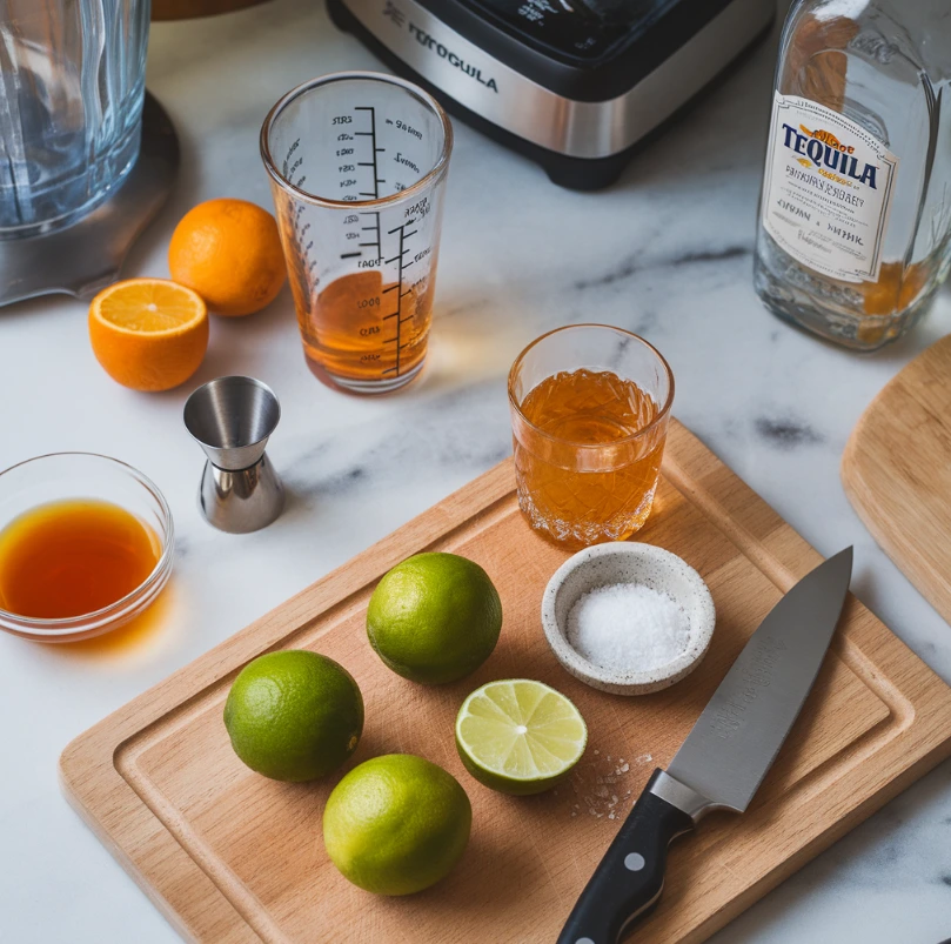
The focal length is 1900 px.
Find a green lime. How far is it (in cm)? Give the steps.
Pixel: (396, 824)
Opposite edges: (327, 847), (468, 801)
Apparent size = √((468 - 327)² + (847 - 801)²) = 148 px
Actual size ≈ 5.8 cm
Distance = focal length × actual size / apparent size = 1900 × 5.8 / 148 = 74.5 cm
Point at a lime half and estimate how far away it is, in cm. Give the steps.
Pixel: (520, 736)
Opposite edges: (456, 728), (585, 743)
Apparent size = √((585 - 456)² + (743 - 728)²) = 130 px
Actual size ≈ 5.3 cm
Distance = focal length × actual size / apparent size = 1900 × 5.3 / 130 = 77.5 cm
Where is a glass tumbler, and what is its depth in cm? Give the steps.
Pixel: (360, 222)
Opposite edges: (353, 72), (369, 392)
Apparent size = √((369 - 353)² + (392 - 72)²) = 320 px
Actual size ≈ 15.0 cm
Distance = focal length × actual size / apparent size = 1900 × 15.0 / 320 = 89.1 cm
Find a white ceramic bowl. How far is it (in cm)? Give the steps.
Pixel: (628, 571)
Opposite edges: (542, 597), (715, 623)
Apparent size = √((715 - 542)² + (623 - 597)²) = 175 px
Actual size ≈ 7.6 cm
Distance = focal length × actual size / apparent size = 1900 × 7.6 / 175 = 82.5 cm
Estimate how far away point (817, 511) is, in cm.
88.5
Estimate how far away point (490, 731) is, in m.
0.773
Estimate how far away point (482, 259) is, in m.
0.979
